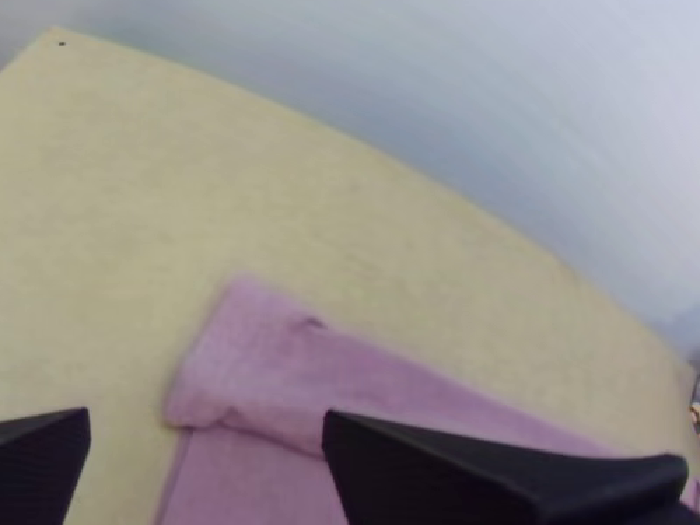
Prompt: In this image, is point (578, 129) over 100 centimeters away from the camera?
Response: no

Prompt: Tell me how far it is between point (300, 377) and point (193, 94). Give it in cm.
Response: 25.5 centimeters

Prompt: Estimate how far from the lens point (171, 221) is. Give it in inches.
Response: 11.5 inches

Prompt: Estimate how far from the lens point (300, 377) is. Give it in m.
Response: 0.278 meters

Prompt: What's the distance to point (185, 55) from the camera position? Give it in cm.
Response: 45.2 centimeters

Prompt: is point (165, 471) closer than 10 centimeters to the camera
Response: no

